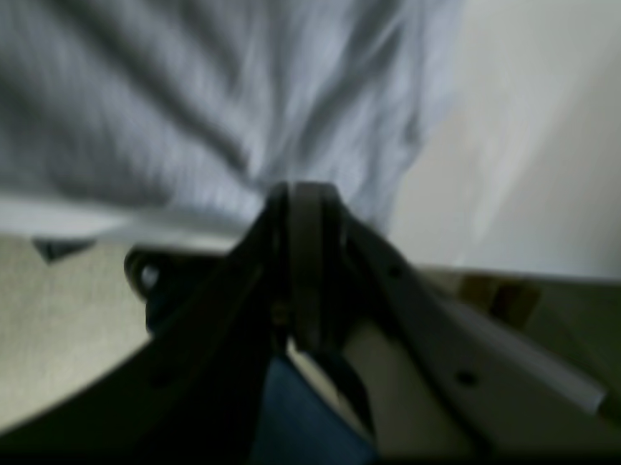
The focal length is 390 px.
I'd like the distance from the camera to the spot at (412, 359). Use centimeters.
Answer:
~6.4 centimetres
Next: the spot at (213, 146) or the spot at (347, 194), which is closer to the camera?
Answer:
the spot at (213, 146)
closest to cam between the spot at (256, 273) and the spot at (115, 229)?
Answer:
the spot at (256, 273)
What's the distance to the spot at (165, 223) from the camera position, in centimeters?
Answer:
~14.2 centimetres
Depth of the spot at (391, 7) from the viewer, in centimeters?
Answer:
~15.1 centimetres
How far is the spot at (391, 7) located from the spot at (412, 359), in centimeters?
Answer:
~13.9 centimetres
